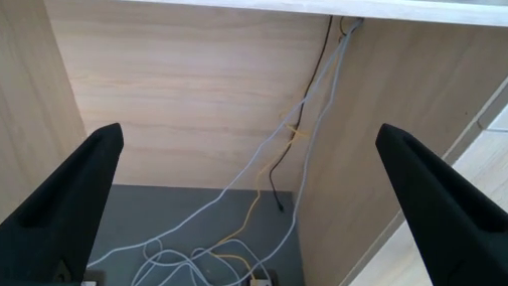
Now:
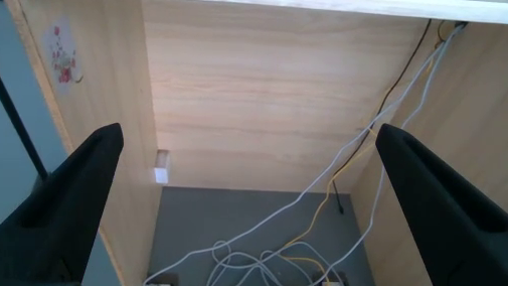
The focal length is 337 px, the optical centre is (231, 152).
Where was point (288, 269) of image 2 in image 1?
[217, 266]
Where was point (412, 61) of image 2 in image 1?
[324, 56]
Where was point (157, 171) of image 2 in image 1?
hidden
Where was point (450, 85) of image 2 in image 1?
[352, 79]
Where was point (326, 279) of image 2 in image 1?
[251, 276]
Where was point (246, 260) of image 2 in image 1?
[176, 257]
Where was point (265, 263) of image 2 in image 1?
[194, 260]
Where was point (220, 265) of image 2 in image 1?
[149, 262]
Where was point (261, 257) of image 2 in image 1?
[191, 254]
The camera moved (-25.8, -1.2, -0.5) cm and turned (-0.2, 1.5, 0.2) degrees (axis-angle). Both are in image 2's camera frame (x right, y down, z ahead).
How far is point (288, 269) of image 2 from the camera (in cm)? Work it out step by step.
In image 1: (217, 266)
Lens distortion: small
Without the rotation = (217, 266) rotated by (0.2, -1.5, -0.2) degrees = (209, 265)
Parallax in x = 209 - 288 = -79 px
Pixels from centre = 209 - 231 = -22 px
Depth = (focal length * move right - pixels from centre * move ahead) / parallax = (337 * (-25.8) - (-22) * (-0.5)) / (-79) = (-8694.6 - 11) / (-79) = -8705.6 / (-79) = 110.2 cm
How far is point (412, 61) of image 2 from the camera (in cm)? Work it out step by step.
In image 1: (324, 56)
Lens distortion: small
Without the rotation = (324, 56) rotated by (0.2, -1.5, -0.2) degrees = (314, 55)
Parallax in x = 314 - 412 = -98 px
Pixels from centre = 314 - 231 = 83 px
Depth = (focal length * move right - pixels from centre * move ahead) / parallax = (337 * (-25.8) - 83 * (-0.5)) / (-98) = (-8694.6 - (-41.5)) / (-98) = -8653.1 / (-98) = 88.3 cm
